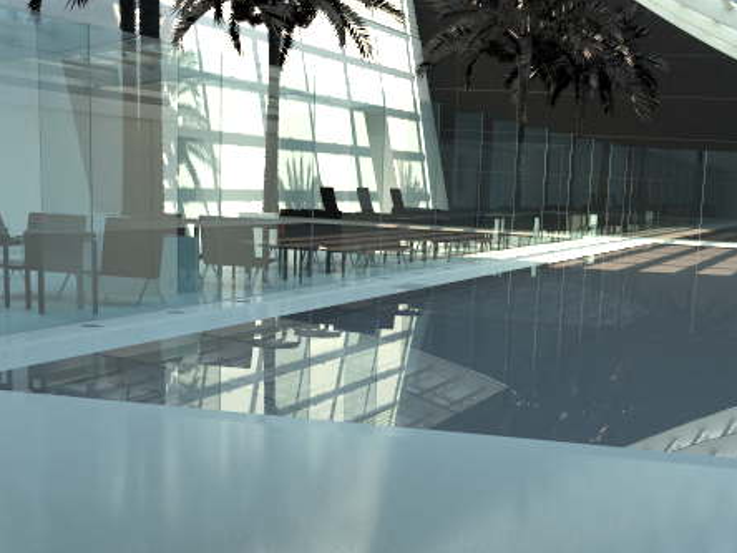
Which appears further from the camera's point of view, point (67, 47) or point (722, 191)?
point (722, 191)

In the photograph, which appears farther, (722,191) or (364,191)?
(722,191)

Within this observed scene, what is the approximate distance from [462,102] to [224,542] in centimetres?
4236

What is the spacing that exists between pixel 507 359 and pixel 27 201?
169 inches

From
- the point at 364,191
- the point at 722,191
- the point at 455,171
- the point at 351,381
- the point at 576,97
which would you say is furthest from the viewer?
the point at 722,191

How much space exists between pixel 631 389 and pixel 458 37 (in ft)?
78.0

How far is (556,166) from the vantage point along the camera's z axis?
3386 cm

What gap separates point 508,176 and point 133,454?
73.7ft

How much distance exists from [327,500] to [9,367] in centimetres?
496

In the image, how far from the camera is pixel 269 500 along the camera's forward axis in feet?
21.5

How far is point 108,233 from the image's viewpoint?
14.2 metres

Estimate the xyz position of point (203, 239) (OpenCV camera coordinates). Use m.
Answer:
(-1.78, -0.36, 16.20)

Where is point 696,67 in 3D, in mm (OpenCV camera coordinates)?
(9941, -6237, 45059)

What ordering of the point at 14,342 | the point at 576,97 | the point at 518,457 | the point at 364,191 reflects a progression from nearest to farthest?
the point at 518,457, the point at 14,342, the point at 364,191, the point at 576,97

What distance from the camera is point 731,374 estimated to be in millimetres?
12215

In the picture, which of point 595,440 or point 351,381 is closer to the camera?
point 595,440

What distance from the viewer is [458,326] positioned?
1541 centimetres

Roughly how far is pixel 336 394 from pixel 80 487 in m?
3.67

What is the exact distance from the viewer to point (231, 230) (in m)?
16.9

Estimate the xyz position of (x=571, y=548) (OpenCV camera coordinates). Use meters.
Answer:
(0.83, 1.10, 5.82)

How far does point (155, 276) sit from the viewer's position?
49.7 feet

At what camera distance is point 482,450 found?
797 cm

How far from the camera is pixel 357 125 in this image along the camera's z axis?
68.2 feet
